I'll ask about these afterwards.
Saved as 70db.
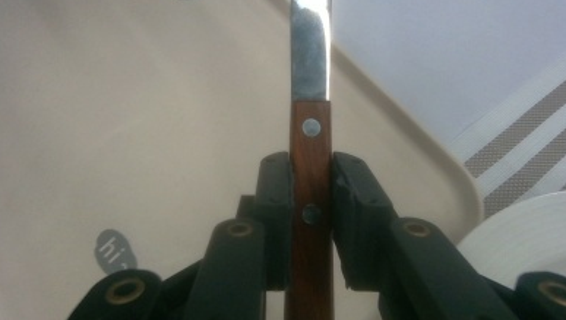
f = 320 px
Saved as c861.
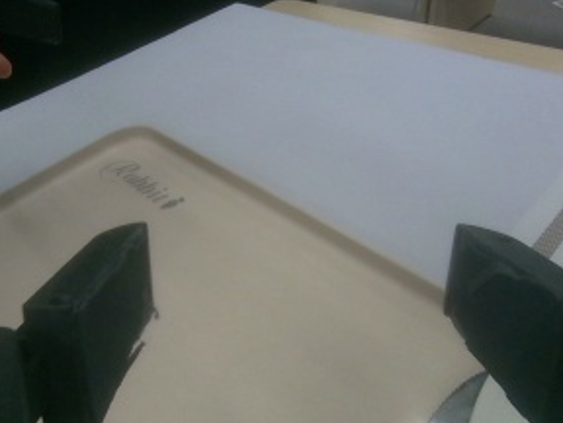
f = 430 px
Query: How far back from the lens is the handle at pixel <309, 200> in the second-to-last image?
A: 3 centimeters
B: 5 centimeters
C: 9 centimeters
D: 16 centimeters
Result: C
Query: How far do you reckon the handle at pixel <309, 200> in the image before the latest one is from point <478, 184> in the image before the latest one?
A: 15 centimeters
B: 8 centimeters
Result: A
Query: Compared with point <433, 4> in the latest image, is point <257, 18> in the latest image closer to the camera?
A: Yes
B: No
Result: A
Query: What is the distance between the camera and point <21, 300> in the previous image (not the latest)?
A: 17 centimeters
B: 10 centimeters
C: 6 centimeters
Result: A
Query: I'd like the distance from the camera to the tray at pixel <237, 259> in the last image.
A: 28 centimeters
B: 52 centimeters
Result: A
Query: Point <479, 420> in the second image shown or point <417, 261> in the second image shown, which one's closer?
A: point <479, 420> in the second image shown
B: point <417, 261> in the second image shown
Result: A
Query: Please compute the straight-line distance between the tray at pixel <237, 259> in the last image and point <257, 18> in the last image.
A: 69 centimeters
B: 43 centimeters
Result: B
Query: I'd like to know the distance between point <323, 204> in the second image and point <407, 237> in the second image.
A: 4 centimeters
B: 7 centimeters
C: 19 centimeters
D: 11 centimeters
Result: B
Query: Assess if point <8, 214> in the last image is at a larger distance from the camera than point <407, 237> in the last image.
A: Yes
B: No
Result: A
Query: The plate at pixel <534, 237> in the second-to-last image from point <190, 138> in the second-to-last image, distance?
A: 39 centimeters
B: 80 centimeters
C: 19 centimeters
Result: C
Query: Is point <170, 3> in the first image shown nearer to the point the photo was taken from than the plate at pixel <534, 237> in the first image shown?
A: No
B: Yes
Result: A
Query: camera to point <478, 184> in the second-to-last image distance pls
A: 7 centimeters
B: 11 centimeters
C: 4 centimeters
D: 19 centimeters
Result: D
